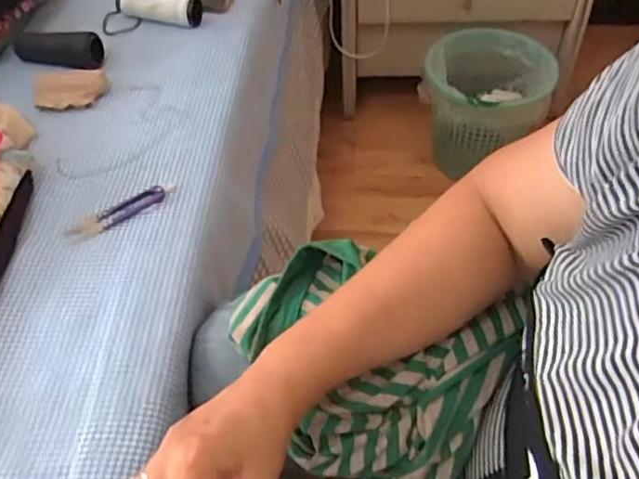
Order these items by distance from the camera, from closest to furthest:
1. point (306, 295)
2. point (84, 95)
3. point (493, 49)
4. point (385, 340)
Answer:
point (385, 340) < point (306, 295) < point (84, 95) < point (493, 49)

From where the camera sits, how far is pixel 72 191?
622 millimetres

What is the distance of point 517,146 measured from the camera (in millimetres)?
431

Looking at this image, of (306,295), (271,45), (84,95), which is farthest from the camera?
(271,45)

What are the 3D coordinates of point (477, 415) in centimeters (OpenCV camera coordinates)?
(11.8, 13.2, 45.1)

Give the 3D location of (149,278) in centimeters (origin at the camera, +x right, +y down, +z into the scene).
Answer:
(-15.9, 3.7, 57.2)

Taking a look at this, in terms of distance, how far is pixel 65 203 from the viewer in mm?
609

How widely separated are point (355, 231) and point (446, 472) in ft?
2.755

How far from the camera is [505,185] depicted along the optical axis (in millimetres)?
425

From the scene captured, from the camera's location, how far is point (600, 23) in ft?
5.194

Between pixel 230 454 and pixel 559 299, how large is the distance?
21.0 centimetres

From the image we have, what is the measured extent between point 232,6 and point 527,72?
0.685 meters

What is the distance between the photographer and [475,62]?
4.278 ft

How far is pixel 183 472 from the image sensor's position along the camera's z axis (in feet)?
1.156

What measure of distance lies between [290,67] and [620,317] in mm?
824

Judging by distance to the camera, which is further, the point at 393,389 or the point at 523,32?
the point at 523,32

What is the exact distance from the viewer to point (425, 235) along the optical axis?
1.422 feet

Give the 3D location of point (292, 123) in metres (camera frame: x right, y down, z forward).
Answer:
(-0.044, -0.187, 0.981)

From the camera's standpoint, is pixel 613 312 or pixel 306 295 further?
pixel 306 295

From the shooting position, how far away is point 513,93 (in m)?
1.234

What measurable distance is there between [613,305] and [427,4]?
3.426 feet

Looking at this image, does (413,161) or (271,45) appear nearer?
(271,45)

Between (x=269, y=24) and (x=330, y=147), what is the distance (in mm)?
484
